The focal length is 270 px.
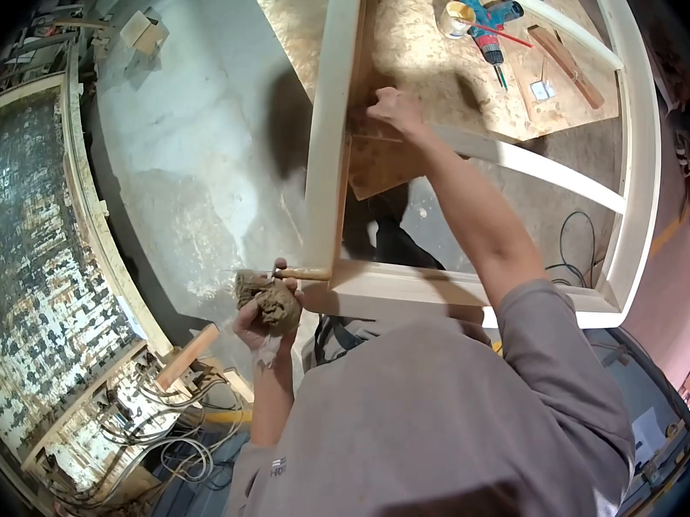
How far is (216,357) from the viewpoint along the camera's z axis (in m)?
1.77

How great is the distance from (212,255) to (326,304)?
1294 mm

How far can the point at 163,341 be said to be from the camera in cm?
128.5

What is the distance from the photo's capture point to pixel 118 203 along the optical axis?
4.644 feet

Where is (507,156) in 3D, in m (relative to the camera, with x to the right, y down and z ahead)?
(0.319, -0.204, 0.424)

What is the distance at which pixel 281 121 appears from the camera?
48.21 inches

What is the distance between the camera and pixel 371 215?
1.33 meters

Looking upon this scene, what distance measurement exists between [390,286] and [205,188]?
1344 millimetres

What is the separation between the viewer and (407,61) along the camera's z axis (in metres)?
0.42

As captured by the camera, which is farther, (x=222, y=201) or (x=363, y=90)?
(x=222, y=201)

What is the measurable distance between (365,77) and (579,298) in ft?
2.01

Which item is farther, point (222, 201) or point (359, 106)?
point (222, 201)

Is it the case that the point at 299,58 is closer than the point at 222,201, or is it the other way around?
the point at 299,58

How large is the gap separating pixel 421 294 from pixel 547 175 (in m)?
0.39

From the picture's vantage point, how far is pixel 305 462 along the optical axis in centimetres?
21.2

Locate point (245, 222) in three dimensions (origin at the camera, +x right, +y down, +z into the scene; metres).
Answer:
(-0.545, -0.199, 1.379)

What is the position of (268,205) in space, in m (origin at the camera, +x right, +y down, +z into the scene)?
(-0.408, -0.281, 1.357)

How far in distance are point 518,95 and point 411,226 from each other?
926 millimetres

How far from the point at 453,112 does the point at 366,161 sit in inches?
8.44

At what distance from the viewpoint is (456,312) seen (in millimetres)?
434

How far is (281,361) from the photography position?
1.280 feet
